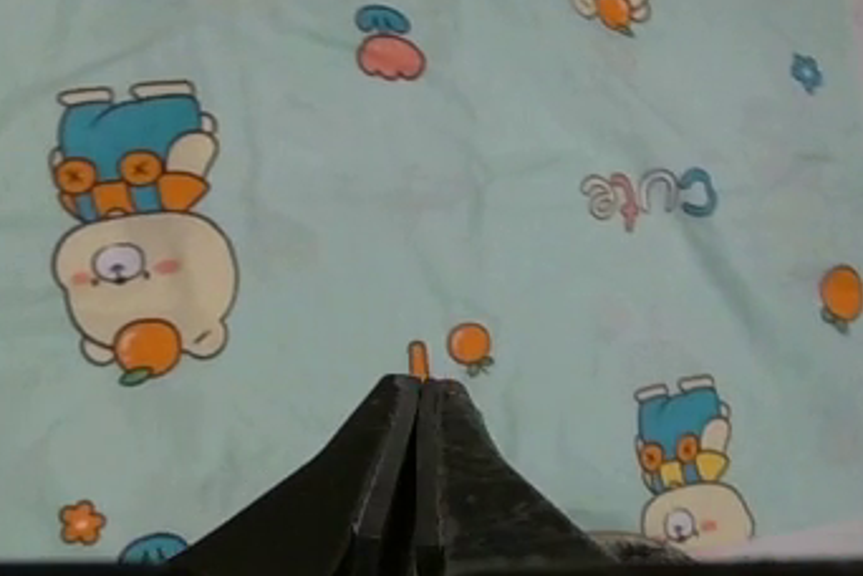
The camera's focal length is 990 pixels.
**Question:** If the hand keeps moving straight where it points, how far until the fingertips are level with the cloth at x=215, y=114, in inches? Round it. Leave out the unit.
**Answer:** 9

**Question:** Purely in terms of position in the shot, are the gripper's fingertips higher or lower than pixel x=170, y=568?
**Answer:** higher

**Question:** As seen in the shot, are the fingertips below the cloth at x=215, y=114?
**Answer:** yes

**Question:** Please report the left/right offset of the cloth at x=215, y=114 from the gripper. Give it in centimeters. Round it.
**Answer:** 9 to the left

